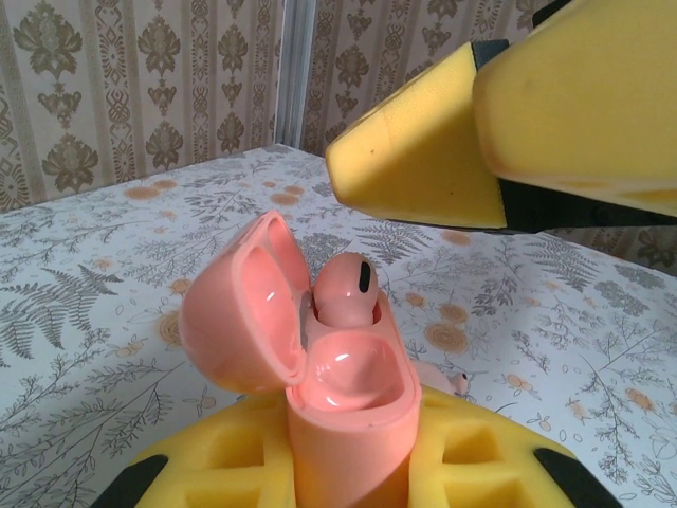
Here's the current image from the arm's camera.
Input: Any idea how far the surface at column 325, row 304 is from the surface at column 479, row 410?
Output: about 3.6 cm
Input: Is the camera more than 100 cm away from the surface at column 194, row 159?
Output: no
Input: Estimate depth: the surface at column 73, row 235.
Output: about 41.1 cm
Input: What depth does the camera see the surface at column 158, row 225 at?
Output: about 45.5 cm
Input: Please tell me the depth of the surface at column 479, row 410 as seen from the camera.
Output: about 7.3 cm
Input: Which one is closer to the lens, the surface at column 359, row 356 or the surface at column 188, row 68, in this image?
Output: the surface at column 359, row 356
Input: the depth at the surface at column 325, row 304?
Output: about 8.7 cm
